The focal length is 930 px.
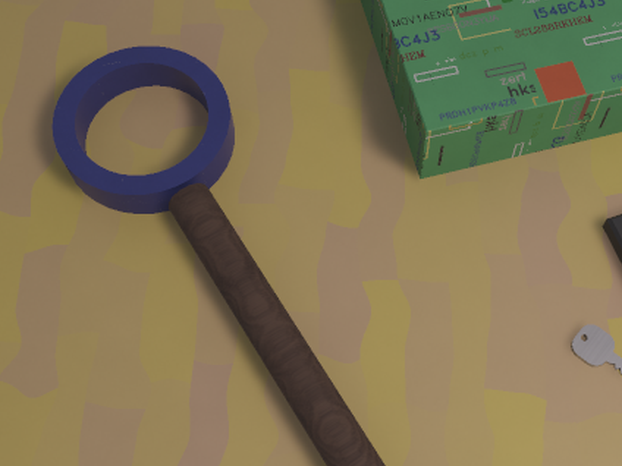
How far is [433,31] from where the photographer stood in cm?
53.2

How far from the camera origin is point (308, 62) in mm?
593

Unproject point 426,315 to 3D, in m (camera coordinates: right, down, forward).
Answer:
(0.064, 0.046, 0.517)

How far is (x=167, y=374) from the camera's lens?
51.0cm

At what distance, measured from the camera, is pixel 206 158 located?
53.8cm

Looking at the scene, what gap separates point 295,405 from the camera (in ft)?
1.573

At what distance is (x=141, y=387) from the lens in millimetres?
508

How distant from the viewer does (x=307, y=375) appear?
48.0 cm

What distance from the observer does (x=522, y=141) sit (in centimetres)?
54.1

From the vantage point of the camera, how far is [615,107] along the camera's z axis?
53.1cm
